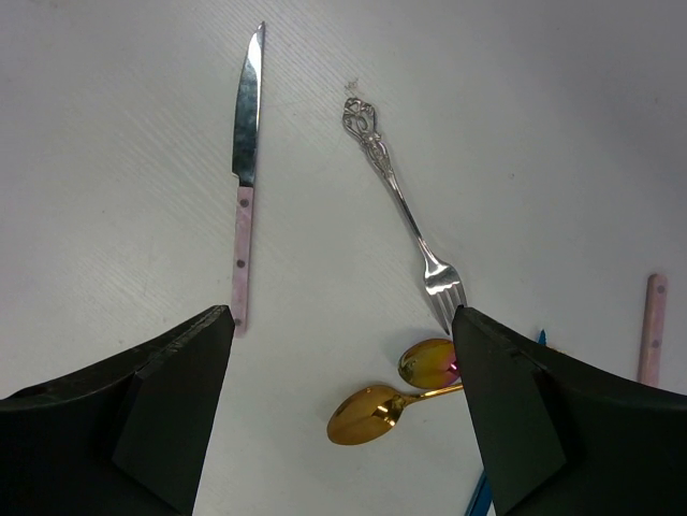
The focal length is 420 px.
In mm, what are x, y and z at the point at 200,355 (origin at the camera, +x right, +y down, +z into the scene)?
(-39, 28, 118)

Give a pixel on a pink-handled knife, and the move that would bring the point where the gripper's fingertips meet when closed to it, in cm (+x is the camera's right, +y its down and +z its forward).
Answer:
(242, 215), offset (-7.5, -5.2, 17.4)

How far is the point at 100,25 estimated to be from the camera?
0.994 feet

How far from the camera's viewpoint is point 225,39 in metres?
0.309

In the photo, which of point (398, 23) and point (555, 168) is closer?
point (398, 23)

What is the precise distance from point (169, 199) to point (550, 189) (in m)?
0.299

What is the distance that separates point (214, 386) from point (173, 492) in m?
0.035

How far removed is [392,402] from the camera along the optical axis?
33.7cm

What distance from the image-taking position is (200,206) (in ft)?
1.059

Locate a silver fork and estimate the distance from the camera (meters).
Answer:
(403,205), 0.329 meters

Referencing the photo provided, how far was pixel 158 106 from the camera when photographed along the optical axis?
1.024 feet

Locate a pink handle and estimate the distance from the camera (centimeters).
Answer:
(652, 328), 35.1 centimeters

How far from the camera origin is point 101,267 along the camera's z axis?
1.062 feet

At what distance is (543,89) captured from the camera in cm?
32.7

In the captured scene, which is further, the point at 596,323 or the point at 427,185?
the point at 596,323

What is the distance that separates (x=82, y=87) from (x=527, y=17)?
13.32 inches

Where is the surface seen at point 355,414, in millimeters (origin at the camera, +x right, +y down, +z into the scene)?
(12, 122, 326)

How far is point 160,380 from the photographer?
0.093 m

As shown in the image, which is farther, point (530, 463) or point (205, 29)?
point (205, 29)

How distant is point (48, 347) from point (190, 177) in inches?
6.89
